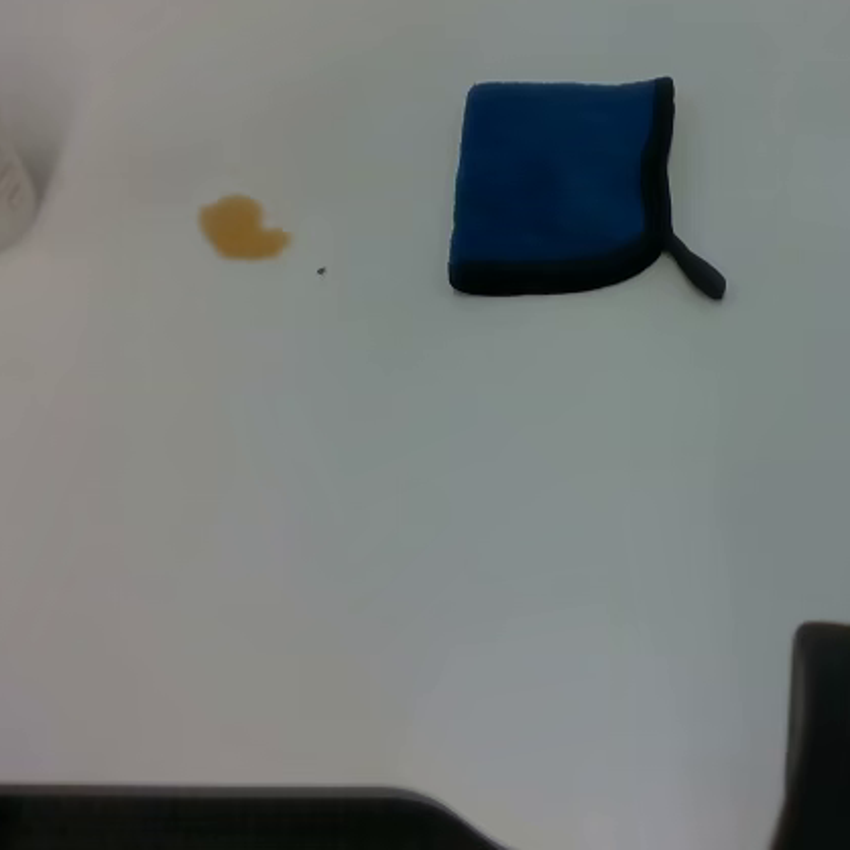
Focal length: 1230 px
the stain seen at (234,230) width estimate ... 3.0 cm.
